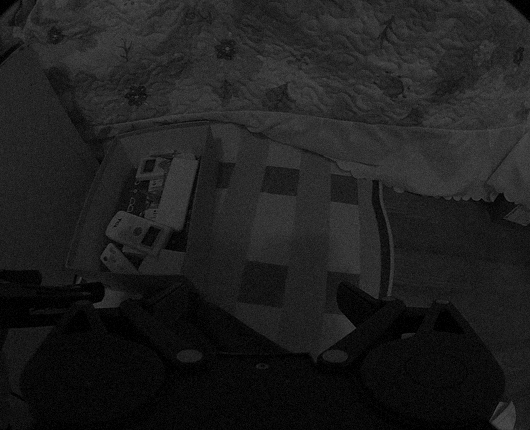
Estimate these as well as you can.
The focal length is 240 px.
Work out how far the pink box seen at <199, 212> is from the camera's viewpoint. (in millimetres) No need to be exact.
347 millimeters

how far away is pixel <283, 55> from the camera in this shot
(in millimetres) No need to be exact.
342 millimeters

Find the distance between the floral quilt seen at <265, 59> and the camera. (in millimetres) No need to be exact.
359 millimeters

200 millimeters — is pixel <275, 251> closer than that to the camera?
nope

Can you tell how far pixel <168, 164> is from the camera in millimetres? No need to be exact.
442 millimeters

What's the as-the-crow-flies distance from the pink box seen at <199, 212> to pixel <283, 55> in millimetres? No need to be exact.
299 millimeters

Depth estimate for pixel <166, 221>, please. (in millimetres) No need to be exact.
399 millimeters

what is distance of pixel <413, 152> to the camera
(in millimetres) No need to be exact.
416 millimeters

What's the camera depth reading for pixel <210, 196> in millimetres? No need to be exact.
413 millimeters

